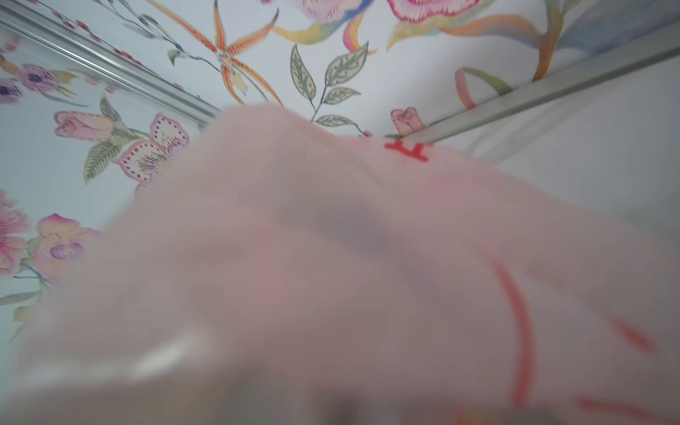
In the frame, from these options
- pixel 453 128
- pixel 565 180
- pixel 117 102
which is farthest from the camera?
pixel 117 102

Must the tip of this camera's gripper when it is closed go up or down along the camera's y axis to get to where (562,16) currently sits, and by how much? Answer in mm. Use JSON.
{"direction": "up", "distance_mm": 200}

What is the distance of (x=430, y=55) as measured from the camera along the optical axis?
27.1 centimetres

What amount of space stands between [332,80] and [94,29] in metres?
0.372

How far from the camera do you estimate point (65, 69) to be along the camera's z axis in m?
0.387

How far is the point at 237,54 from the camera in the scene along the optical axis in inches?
13.50

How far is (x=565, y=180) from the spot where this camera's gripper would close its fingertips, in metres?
0.225

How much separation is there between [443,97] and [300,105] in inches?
8.83

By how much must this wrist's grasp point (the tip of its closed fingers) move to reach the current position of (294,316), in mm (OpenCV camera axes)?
(-17, 3, 24)

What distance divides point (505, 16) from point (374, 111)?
7.26 inches

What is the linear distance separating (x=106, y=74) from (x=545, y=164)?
633mm

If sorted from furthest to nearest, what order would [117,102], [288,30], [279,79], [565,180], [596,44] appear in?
[117,102] → [279,79] → [288,30] → [596,44] → [565,180]

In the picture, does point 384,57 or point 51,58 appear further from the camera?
point 51,58

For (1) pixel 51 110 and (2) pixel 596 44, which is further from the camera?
(1) pixel 51 110

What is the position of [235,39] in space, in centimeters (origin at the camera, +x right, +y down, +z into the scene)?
(-12.8, -20.3, 32.0)

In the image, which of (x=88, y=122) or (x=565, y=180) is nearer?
(x=565, y=180)

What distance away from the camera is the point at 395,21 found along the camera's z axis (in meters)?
0.248

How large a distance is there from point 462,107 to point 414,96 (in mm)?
65

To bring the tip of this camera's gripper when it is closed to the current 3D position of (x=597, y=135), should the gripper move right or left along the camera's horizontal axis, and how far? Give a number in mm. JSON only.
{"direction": "right", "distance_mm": 210}

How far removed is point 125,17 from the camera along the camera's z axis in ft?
1.078

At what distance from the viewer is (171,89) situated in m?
0.441

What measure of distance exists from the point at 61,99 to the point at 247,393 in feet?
1.775

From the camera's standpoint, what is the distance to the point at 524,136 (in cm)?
23.0

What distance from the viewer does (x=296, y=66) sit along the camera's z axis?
33.6 centimetres

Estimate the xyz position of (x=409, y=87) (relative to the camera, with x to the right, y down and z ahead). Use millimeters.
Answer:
(105, -142, 317)

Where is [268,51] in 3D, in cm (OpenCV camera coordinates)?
(-8.4, -19.1, 32.5)

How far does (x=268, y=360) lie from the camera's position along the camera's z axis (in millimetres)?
103
